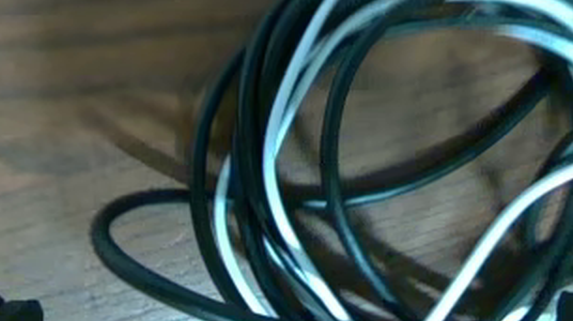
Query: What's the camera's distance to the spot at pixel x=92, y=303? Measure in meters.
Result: roughly 0.18m
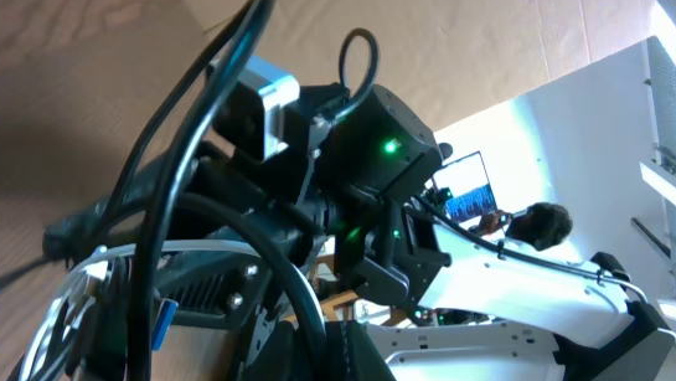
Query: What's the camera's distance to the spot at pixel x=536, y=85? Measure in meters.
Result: roughly 0.90m
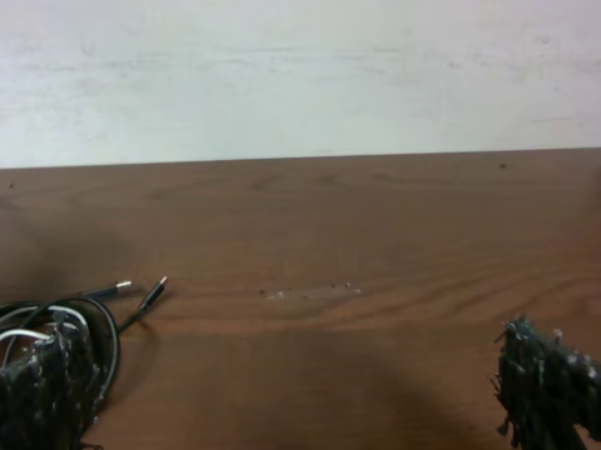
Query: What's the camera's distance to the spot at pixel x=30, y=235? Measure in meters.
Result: roughly 0.43m
